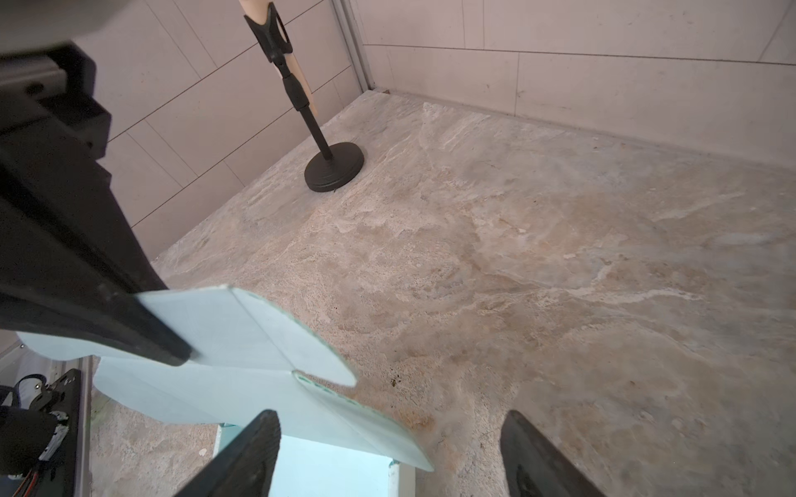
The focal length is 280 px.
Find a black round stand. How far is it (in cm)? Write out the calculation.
Location: (327, 174)
Opposite edges: (306, 182), (361, 151)
Size in the image = √((361 − 306)² + (182 − 151)²) = 63 px
Physical size ≈ 11.1 cm
Depth = focal length × physical size / size in the image = 280 × 11.1 / 63 = 49.3 cm
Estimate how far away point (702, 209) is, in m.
0.27
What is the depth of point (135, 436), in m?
0.34
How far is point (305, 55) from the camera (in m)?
0.61
